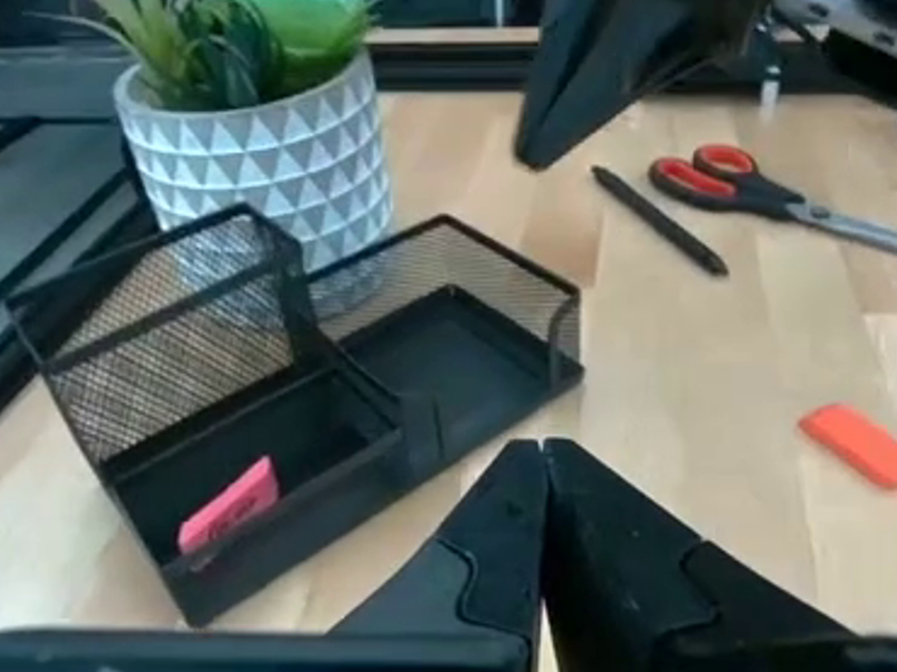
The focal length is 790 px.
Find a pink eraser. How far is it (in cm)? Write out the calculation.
Position in the image: (229, 505)
Endpoints: (177, 549), (276, 475)
Size in pixels = √((276 − 177)² + (549 − 475)²) = 124 px
Physical size ≈ 4.7 cm
Distance from the camera = focal length × physical size ÷ size in pixels = 790 × 4.7 ÷ 124 = 29.9 cm
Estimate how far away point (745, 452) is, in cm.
34.1
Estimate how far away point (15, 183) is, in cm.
257.6
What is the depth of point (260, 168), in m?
0.38
